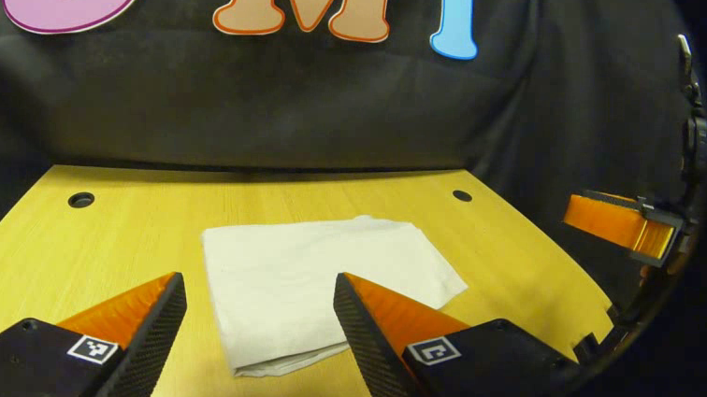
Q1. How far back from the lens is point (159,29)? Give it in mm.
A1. Somewhere near 249 mm.

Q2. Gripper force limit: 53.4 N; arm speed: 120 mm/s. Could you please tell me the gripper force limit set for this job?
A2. 53.4 N

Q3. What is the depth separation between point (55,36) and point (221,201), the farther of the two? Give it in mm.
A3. Approximately 297 mm.

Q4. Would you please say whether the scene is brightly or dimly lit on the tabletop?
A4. The tabletop is brightly lit.

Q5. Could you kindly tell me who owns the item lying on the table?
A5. Sorry, the photo can't tell me that.

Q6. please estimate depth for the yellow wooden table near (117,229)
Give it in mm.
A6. 347 mm, roughly.

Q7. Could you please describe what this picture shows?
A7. A folded white cloth lies on a yellow wooden table in front of a black backdrop with colourful letter cut-outs, with a gripper's black and orange fingers in the foreground.

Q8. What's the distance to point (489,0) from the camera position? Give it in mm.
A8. Close to 393 mm.

